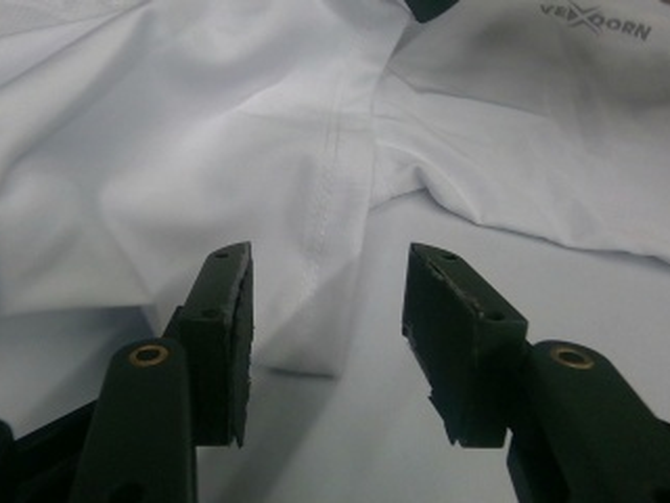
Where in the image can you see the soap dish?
Soap dish not found.
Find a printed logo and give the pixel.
597,22
